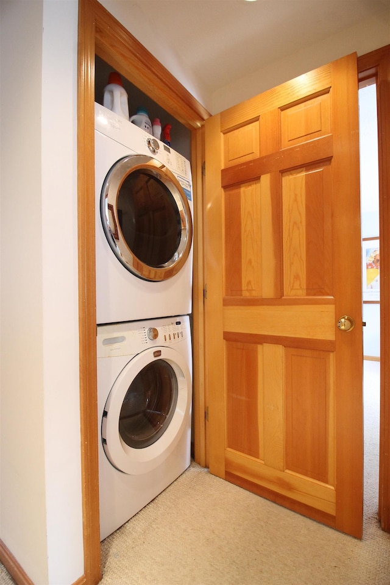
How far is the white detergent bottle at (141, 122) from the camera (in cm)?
133.9
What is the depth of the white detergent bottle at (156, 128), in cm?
141.7
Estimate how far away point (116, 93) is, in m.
1.19
